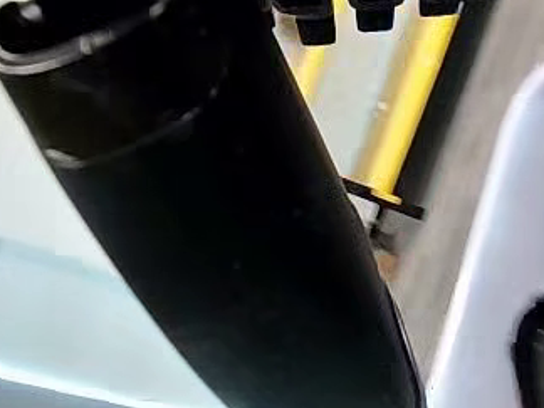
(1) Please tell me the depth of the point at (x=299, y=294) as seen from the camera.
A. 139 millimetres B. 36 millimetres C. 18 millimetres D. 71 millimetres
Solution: D.
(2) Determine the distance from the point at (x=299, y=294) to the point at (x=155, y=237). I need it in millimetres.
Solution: 21 millimetres
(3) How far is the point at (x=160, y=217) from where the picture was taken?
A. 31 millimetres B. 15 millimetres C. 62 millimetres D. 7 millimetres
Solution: C.
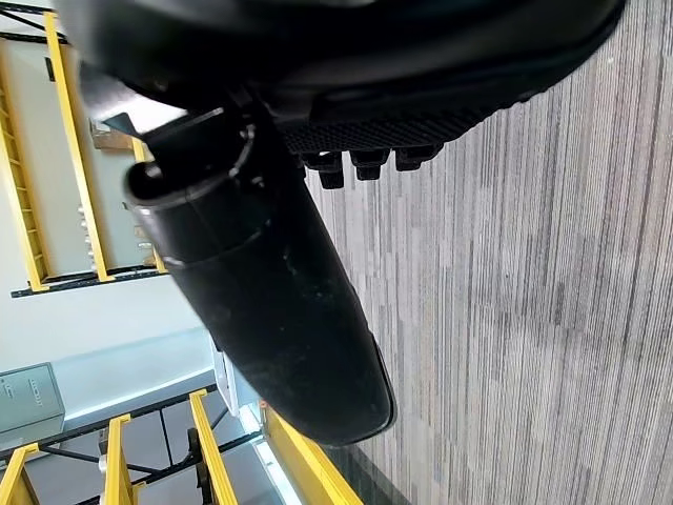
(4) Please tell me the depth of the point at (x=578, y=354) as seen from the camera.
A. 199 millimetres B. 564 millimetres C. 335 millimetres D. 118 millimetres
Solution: B.
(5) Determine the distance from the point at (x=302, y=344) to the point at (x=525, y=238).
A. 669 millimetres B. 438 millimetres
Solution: A.
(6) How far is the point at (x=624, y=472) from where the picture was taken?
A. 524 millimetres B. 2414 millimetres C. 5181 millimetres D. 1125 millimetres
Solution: A.
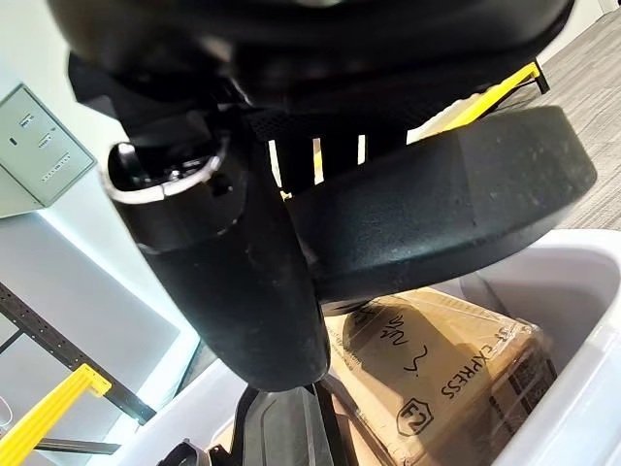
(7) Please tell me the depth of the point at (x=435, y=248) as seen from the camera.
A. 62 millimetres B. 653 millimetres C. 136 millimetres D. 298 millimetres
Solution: A.
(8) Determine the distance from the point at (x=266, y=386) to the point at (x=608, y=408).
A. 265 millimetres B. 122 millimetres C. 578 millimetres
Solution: B.
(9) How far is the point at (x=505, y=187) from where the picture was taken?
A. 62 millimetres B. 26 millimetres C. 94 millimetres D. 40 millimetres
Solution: A.
